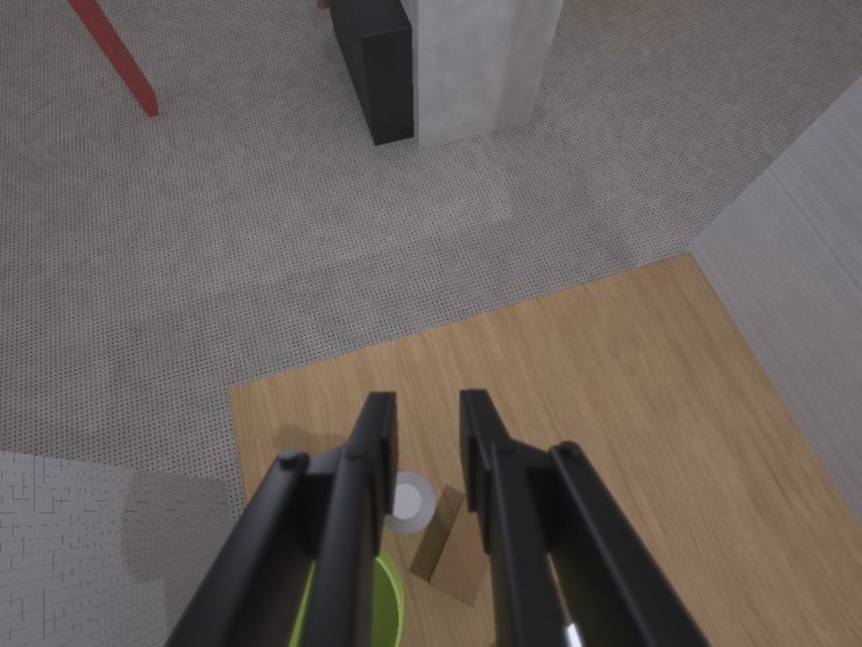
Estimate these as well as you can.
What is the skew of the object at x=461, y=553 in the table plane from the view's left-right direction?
65 deg
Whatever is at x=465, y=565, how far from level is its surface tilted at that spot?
0 deg
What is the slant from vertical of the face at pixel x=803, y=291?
0 deg
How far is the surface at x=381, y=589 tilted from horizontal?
0 deg
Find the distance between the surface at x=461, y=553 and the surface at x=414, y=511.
16.7 cm
